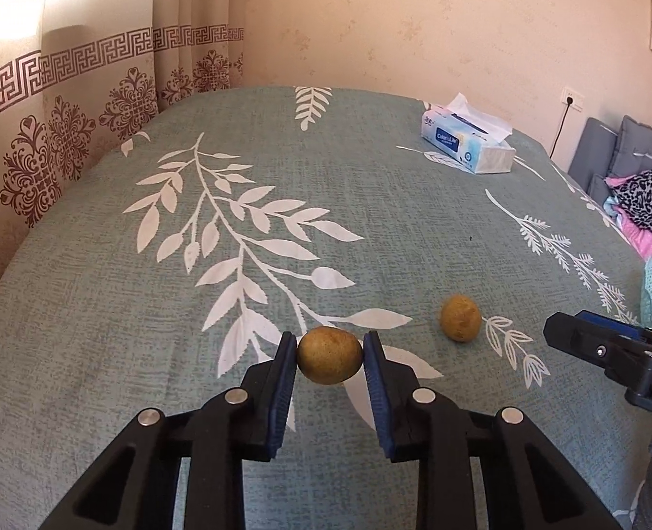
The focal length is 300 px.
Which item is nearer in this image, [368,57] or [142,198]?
[142,198]

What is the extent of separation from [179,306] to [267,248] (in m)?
0.076

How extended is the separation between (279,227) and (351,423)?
15.5 centimetres

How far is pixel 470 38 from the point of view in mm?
805

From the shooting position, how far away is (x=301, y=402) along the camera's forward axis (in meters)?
0.138

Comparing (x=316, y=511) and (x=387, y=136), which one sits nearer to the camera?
(x=316, y=511)

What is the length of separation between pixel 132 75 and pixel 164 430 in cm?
53.0

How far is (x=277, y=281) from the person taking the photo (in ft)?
0.631

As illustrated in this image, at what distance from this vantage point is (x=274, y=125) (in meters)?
0.381

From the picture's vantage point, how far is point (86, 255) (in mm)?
173

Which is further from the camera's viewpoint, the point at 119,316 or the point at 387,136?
the point at 387,136

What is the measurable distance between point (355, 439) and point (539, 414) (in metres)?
0.120

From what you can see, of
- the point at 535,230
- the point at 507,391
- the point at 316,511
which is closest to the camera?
the point at 316,511

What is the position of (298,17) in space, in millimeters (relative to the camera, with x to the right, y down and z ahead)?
(-102, -883, 774)

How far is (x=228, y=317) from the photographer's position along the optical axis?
16.7 centimetres

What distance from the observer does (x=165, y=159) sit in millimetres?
282

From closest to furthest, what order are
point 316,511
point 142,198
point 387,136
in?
point 316,511, point 142,198, point 387,136

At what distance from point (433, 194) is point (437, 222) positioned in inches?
1.76

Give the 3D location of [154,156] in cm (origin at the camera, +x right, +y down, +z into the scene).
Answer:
(-20.4, -12.8, 29.0)

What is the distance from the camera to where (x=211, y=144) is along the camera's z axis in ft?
1.085

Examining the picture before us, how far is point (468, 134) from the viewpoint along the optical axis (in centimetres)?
33.2

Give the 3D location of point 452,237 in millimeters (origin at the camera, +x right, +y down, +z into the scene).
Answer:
(111, -24, 242)

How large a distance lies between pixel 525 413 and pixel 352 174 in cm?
26.1
